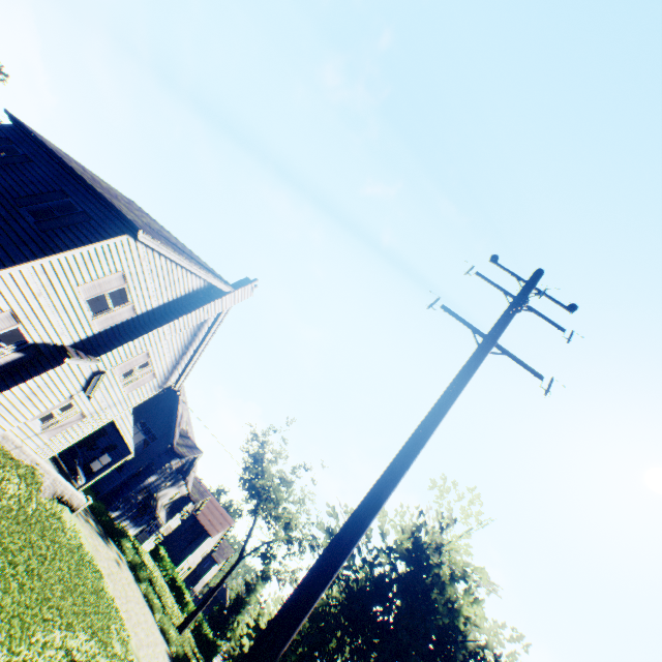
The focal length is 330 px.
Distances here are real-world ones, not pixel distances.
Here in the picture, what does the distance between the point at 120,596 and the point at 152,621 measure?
6.98m

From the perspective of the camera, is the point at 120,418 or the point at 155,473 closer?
the point at 120,418

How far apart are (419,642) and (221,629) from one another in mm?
76245

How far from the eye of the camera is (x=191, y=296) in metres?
16.4

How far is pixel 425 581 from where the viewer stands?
4836 millimetres

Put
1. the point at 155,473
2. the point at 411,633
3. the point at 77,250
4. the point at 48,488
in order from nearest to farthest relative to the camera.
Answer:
1. the point at 411,633
2. the point at 77,250
3. the point at 48,488
4. the point at 155,473

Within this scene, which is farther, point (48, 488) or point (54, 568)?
point (48, 488)

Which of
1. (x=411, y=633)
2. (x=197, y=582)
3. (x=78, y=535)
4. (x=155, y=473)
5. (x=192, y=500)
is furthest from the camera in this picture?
(x=197, y=582)

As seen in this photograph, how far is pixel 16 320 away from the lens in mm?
10891

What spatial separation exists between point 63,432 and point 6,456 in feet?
7.38

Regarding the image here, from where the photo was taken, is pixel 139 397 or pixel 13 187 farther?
pixel 139 397

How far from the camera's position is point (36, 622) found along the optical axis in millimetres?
9891

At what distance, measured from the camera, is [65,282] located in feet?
37.4

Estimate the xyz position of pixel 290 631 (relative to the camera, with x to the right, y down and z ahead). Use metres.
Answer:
(-0.32, 2.38, 2.62)

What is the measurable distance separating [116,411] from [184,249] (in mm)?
9192

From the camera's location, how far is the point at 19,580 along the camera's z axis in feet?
32.5

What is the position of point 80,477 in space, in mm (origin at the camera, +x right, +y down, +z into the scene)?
(-18791, 10965, 24797)

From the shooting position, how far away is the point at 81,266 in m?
11.5

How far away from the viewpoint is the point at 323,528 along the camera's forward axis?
232 inches

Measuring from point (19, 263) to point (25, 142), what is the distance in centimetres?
871

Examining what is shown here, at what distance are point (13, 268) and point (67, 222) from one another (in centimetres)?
264

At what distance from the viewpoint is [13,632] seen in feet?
27.9

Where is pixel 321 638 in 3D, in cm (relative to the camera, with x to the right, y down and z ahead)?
(-14, 423, 455)
